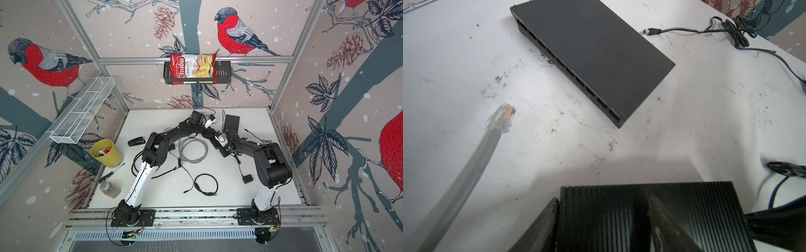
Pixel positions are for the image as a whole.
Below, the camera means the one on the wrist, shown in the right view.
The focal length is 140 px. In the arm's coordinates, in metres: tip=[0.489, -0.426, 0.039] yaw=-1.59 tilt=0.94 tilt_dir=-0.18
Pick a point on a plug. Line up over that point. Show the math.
Plug: at (505, 115)
Going straight down, the gripper lands at: (602, 205)
Offset right in the image ≈ -0.078 m
Offset up in the image ≈ 0.062 m
Image right, in the arm's axes = (cos(yaw), sin(yaw)) = (cos(-1.59), sin(-1.59)) = (-0.019, -1.000)
Image up, in the arm's axes = (-sin(yaw), cos(yaw)) = (1.000, -0.019)
Move = offset right · image right + offset up · image up = -0.078 · (-0.019, -1.000) + 0.062 · (1.000, -0.019) = (0.063, 0.077) m
New position = tip + move = (0.489, -0.426) + (0.063, 0.077) = (0.552, -0.349) m
Length of the move = √(0.063² + 0.077²) = 0.099 m
Lined up before moving (within 0.02 m)? 0.099 ≥ 0.02, so no
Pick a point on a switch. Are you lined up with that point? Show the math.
Switch: at (594, 48)
Going straight down, the gripper lands at: (602, 205)
Offset right in the image ≈ -0.009 m
Offset up in the image ≈ 0.136 m
Image right, in the arm's axes = (cos(yaw), sin(yaw)) = (cos(-1.59), sin(-1.59)) = (-0.019, -1.000)
Image up, in the arm's axes = (-sin(yaw), cos(yaw)) = (1.000, -0.019)
Move = offset right · image right + offset up · image up = -0.009 · (-0.019, -1.000) + 0.136 · (1.000, -0.019) = (0.136, 0.006) m
New position = tip + move = (0.489, -0.426) + (0.136, 0.006) = (0.625, -0.420) m
Length of the move = √(0.136² + 0.006²) = 0.136 m
Lined up (within 0.02 m)? 0.136 ≥ 0.02, so no
